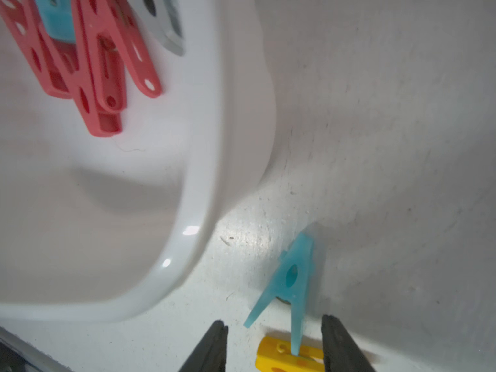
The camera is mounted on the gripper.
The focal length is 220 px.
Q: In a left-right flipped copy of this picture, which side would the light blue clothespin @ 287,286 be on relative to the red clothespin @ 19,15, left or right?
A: left
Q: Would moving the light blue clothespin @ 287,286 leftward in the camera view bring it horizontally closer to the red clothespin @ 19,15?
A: yes
